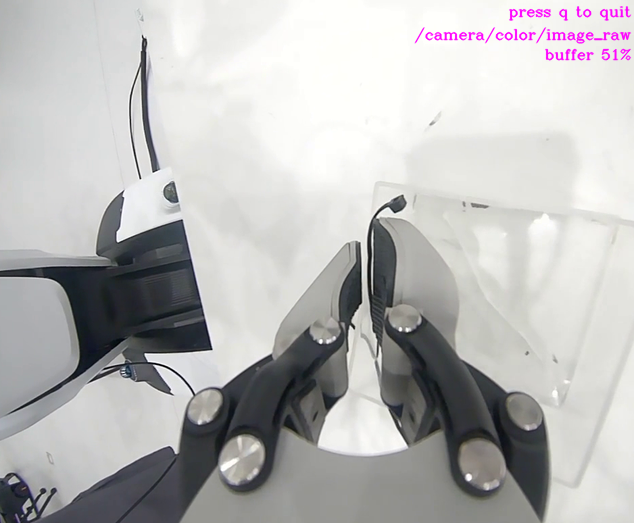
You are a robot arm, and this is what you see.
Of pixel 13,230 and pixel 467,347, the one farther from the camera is pixel 13,230.
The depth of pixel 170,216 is 746 mm.
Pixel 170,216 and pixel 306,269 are 641 mm apart.
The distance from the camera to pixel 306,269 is 197 mm.
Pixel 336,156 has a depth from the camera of 173 mm.
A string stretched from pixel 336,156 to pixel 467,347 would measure 119 mm.
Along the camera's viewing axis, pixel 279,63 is 182 mm out.
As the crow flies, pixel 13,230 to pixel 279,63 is 2749 mm.
